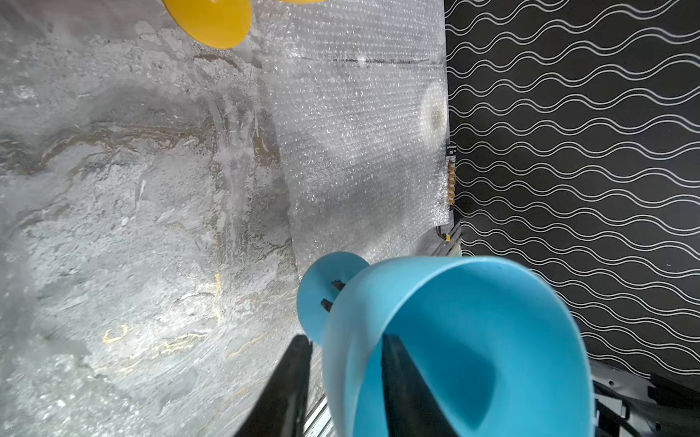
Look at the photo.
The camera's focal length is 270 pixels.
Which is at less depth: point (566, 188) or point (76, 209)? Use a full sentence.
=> Point (566, 188) and point (76, 209) differ in depth, and the closer of them is point (76, 209).
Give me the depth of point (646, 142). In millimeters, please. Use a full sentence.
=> The range from the camera to point (646, 142) is 462 mm.
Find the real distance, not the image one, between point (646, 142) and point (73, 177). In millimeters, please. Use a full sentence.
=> The Euclidean distance from point (646, 142) to point (73, 177) measures 750 mm.
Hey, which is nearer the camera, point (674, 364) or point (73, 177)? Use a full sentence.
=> Weighing point (674, 364) against point (73, 177) for camera distance, the nearer is point (73, 177).
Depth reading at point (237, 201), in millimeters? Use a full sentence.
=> Point (237, 201) appears at a camera distance of 258 mm.
